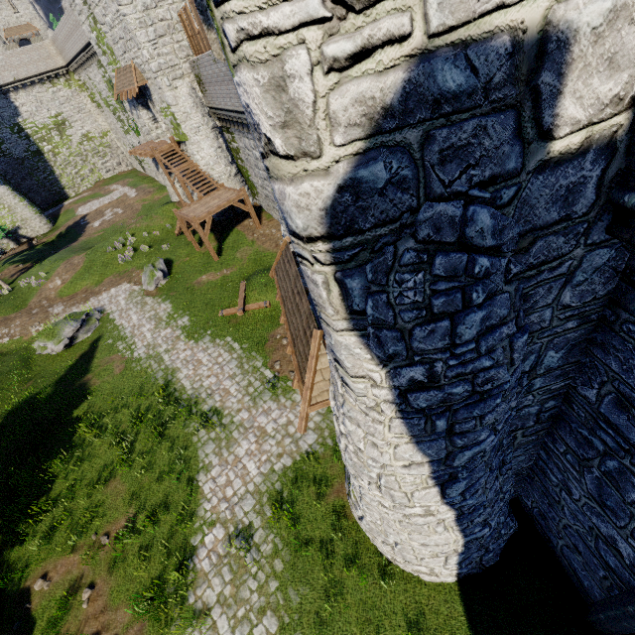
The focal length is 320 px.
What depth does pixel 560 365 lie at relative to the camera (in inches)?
176

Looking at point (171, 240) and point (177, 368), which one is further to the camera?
point (171, 240)

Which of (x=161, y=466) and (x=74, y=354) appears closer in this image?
(x=161, y=466)

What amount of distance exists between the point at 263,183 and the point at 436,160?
21.3 m

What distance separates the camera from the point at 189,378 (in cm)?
1472

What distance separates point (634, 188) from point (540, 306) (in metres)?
1.32

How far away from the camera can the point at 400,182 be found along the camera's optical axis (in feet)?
7.47

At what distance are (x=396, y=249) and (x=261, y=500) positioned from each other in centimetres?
999

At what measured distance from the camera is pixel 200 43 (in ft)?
60.5

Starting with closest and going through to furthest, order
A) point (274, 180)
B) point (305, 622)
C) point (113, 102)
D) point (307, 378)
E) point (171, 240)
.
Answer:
point (274, 180)
point (307, 378)
point (305, 622)
point (171, 240)
point (113, 102)

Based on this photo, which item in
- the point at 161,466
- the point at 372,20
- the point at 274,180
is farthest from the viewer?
the point at 161,466

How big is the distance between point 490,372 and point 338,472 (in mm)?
7732

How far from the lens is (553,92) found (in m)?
2.12

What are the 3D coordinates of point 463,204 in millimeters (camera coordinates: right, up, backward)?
(1157, 890, -2510)

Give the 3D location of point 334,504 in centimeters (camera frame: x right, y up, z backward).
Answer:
(51, -550, -934)

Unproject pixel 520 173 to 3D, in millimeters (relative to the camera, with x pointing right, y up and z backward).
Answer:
(1563, 1112, -2445)

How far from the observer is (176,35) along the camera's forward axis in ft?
65.3

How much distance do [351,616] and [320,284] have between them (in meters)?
8.79

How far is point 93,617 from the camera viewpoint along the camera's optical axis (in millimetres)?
8883

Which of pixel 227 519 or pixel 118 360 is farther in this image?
pixel 118 360

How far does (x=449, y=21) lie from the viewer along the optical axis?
1.76m

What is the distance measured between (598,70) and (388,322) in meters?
2.24

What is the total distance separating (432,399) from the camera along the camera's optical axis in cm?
366
